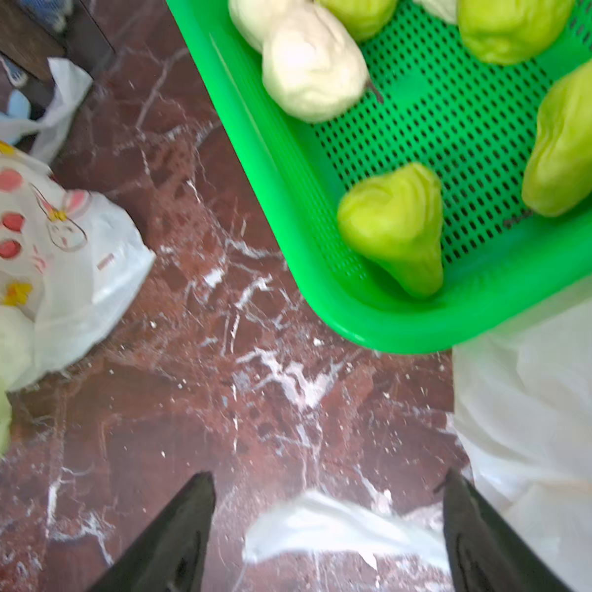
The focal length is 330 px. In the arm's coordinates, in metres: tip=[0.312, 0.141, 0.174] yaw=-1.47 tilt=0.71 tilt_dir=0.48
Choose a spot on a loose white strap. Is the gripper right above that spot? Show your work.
Loose white strap: at (323, 527)
Where the gripper would land: (394, 411)
Gap right in the picture ≈ -0.056 m
Gap up in the picture ≈ -0.083 m
Picture right, in the arm's axes = (cos(yaw), sin(yaw)) = (cos(-1.47), sin(-1.47)) = (0.101, -0.995)
Picture up, in the arm's axes = (-sin(yaw), cos(yaw)) = (0.995, 0.101)
Move = gap right × picture right + gap up × picture up = -0.056 × (0.101, -0.995) + (-0.083) × (0.995, 0.101) = (-0.088, 0.047) m
Goal = tip + move = (0.312, 0.141) + (-0.088, 0.047) = (0.224, 0.188) m
Distance to move = √((-0.088)² + 0.047²) = 0.100 m
Lined up (within 0.02 m)? 0.100 ≥ 0.02, so no
